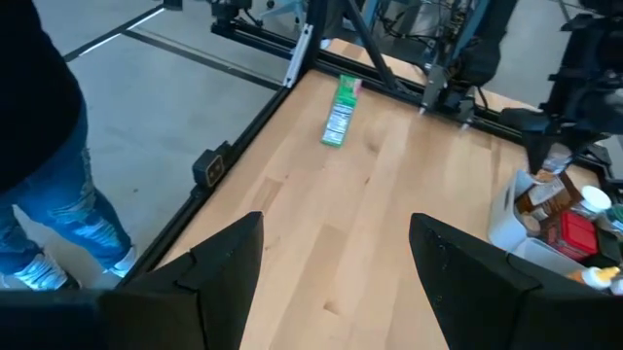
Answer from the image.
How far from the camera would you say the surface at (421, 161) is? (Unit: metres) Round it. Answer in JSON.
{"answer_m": 0.66}
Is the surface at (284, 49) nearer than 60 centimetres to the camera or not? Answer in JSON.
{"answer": false}
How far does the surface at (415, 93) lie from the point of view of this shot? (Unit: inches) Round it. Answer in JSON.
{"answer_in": 31}
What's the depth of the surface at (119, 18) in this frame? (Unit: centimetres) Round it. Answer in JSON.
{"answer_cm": 234}
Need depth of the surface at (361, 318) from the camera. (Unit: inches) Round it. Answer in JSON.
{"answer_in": 17}
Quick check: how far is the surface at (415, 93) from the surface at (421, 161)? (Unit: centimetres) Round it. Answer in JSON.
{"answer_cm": 21}
